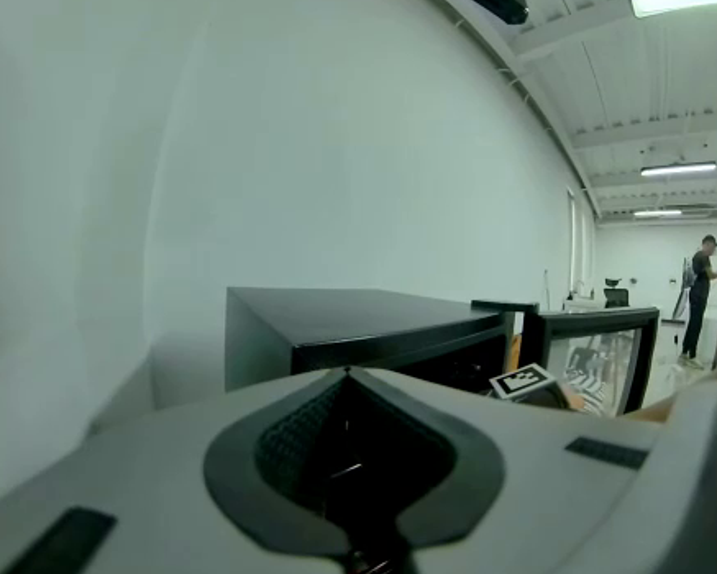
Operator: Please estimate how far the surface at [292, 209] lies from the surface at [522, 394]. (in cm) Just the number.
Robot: 63.7
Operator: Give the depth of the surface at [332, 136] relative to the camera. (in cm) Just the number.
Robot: 68.5
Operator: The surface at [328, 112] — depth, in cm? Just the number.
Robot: 66.5
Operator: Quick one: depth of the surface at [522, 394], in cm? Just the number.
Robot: 23.0
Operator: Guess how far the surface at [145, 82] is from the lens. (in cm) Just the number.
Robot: 35.1
